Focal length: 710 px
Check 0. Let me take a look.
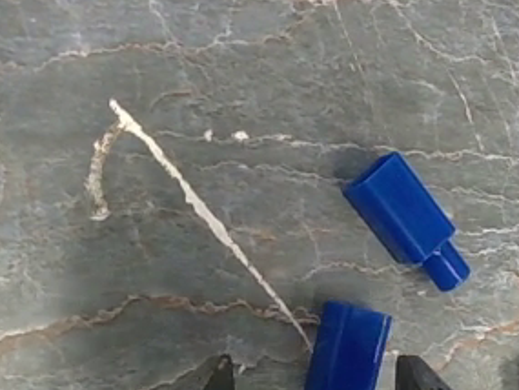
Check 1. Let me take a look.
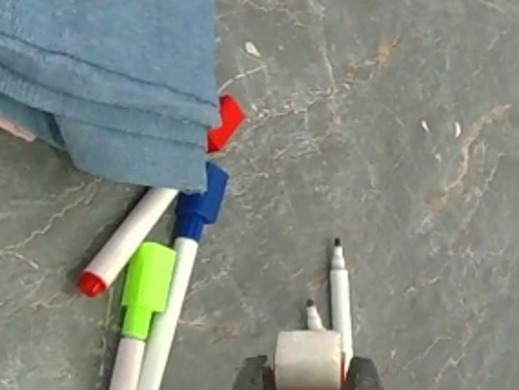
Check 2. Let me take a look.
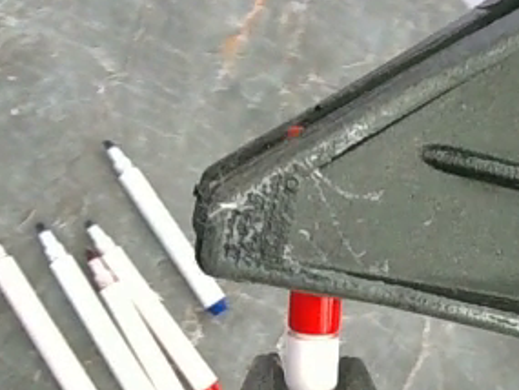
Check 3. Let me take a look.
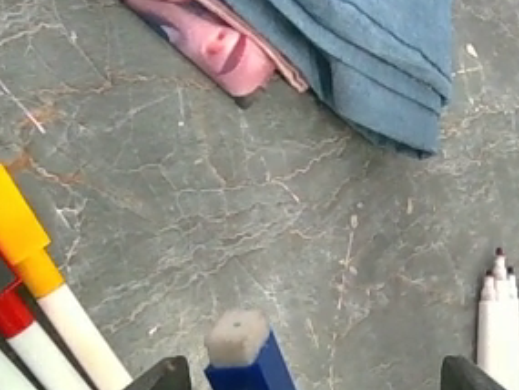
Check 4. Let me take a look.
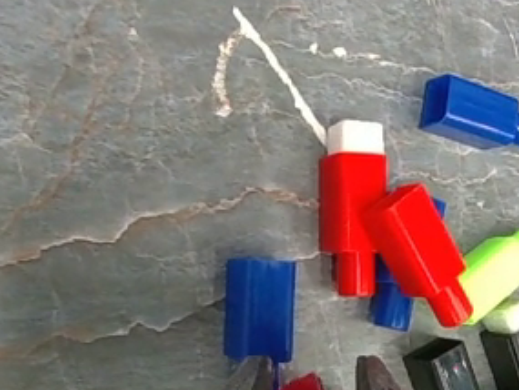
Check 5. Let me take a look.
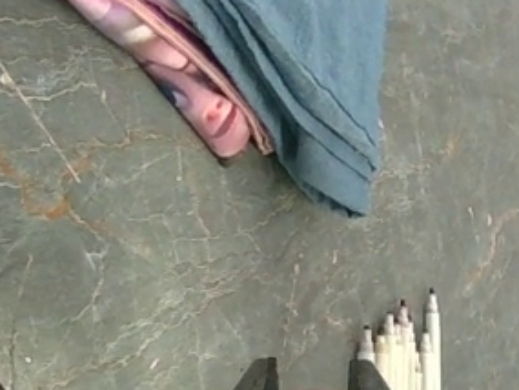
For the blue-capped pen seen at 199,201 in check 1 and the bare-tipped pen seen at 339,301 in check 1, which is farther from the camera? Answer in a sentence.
Between the blue-capped pen seen at 199,201 in check 1 and the bare-tipped pen seen at 339,301 in check 1, the object deeper in the scene is the bare-tipped pen.
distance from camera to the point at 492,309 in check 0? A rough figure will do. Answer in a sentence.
Seen from the camera, the point at 492,309 in check 0 lies at a depth of 7 inches.
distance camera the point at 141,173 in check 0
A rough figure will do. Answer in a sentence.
The distance between the lens and the point at 141,173 in check 0 is 6 inches.
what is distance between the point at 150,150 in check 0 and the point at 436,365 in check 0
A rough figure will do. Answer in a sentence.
A straight line from the point at 150,150 in check 0 to the point at 436,365 in check 0 would be 3 inches long.
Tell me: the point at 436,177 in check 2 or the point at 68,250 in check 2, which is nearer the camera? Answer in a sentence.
Out of the point at 436,177 in check 2 and the point at 68,250 in check 2, closest to the camera is the point at 436,177 in check 2.
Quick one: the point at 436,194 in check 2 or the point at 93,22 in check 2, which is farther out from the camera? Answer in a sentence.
Comparing the point at 436,194 in check 2 and the point at 93,22 in check 2, the more distant object is the point at 93,22 in check 2.
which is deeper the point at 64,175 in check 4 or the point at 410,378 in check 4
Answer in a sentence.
Comparing how far the point at 64,175 in check 4 and the point at 410,378 in check 4 are from the camera, the farther is the point at 410,378 in check 4.
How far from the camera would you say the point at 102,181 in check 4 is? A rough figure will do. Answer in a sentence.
Looking through the camera, the point at 102,181 in check 4 is about 6 inches away.
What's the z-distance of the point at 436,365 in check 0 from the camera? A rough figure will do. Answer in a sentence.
The estimated depth of the point at 436,365 in check 0 from the camera is 7 inches.
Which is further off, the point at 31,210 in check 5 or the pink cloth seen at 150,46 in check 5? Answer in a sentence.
When the point at 31,210 in check 5 and the pink cloth seen at 150,46 in check 5 are compared by camera distance, the farther is the pink cloth seen at 150,46 in check 5.
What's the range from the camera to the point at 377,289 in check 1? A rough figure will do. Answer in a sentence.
In camera coordinates, the point at 377,289 in check 1 has a depth of 15 inches.
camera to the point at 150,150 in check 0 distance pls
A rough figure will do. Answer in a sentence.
The point at 150,150 in check 0 sits 6 inches from the camera.
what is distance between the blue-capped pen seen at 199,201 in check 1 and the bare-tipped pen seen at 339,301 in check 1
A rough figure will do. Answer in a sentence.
Measured point to point, the blue-capped pen seen at 199,201 in check 1 and the bare-tipped pen seen at 339,301 in check 1 are 4 inches apart.
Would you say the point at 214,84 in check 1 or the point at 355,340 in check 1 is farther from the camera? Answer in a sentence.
Of the point at 214,84 in check 1 and the point at 355,340 in check 1, the camera is farther from the point at 355,340 in check 1.
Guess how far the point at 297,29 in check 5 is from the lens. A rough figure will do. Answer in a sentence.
From the look of it, the point at 297,29 in check 5 is 11 inches from the camera.
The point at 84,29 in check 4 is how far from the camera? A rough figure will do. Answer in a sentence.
The distance between the lens and the point at 84,29 in check 4 is 6 inches.
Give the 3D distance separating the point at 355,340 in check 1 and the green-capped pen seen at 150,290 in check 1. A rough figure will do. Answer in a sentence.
The distance from the point at 355,340 in check 1 to the green-capped pen seen at 150,290 in check 1 is 6 inches.
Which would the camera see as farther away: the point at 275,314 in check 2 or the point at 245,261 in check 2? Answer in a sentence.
Given the point at 275,314 in check 2 and the point at 245,261 in check 2, the farther one from the lens is the point at 275,314 in check 2.
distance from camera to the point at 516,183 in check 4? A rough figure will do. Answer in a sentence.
The distance between the lens and the point at 516,183 in check 4 is 8 inches.
